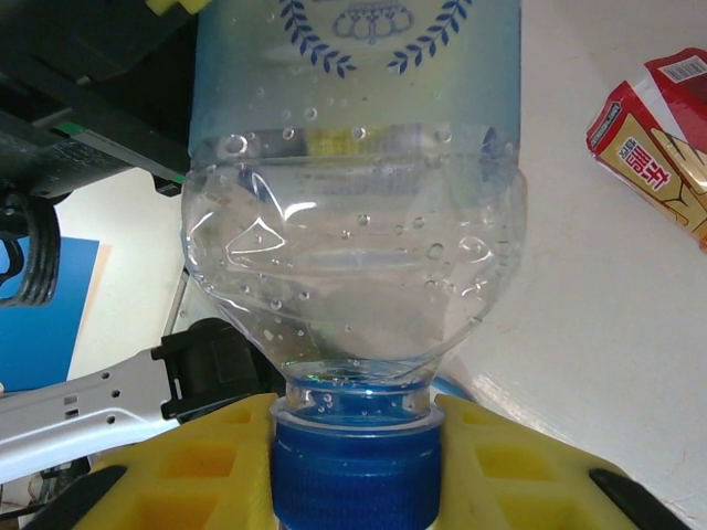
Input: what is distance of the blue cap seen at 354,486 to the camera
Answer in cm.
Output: 6.5 centimetres.
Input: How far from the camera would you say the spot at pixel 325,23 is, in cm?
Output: 6.5 centimetres.
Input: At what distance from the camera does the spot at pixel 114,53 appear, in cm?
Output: 6.3 centimetres.
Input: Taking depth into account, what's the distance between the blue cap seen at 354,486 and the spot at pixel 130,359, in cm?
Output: 31.9 centimetres.
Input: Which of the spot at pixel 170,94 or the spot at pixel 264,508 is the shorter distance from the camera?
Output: The spot at pixel 264,508.
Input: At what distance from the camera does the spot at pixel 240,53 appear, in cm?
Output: 6.8 centimetres.
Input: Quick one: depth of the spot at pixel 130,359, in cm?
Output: 33.3 centimetres.
